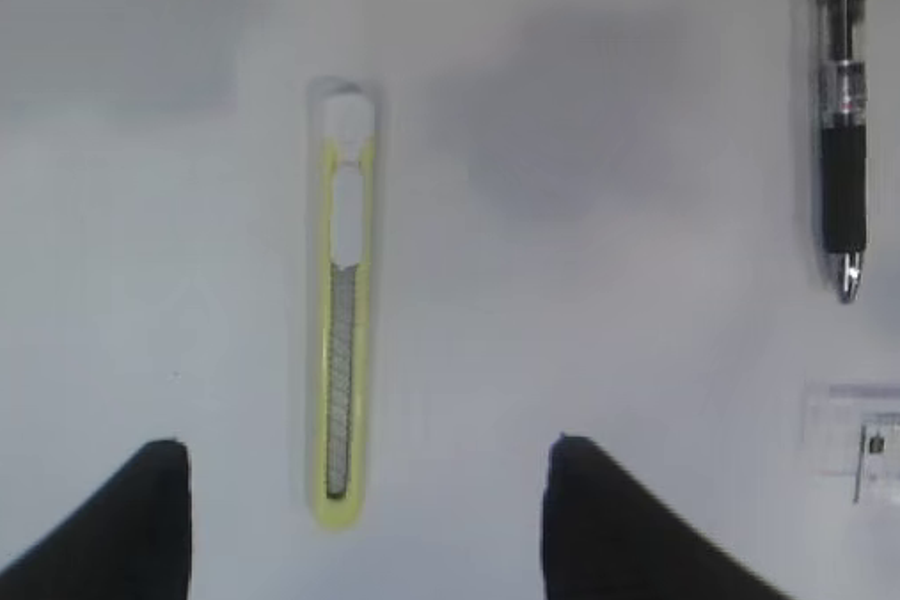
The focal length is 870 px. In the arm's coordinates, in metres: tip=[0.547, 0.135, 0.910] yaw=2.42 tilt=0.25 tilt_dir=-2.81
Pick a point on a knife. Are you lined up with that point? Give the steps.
Knife: pixel (343, 309)
Spot straight below the gripper: (303, 306)
Gap right in the picture ≈ 0.011 m
Gap up in the picture ≈ -0.001 m
Picture right, in the arm's axes = (cos(yaw), sin(yaw)) = (cos(2.42), sin(2.42)) = (-0.751, 0.661)
Picture up, in the arm's axes = (-sin(yaw), cos(yaw)) = (-0.661, -0.751)
Move = gap right × picture right + gap up × picture up = 0.011 × (-0.751, 0.661) + (-0.001) × (-0.661, -0.751) = (-0.008, 0.008) m
Goal = tip + move = (0.547, 0.135) + (-0.008, 0.008) = (0.539, 0.143) m
Distance to move = √((-0.008)² + 0.008²) = 0.011 m
Lined up (within 0.02 m)? 0.011 < 0.02, so yes
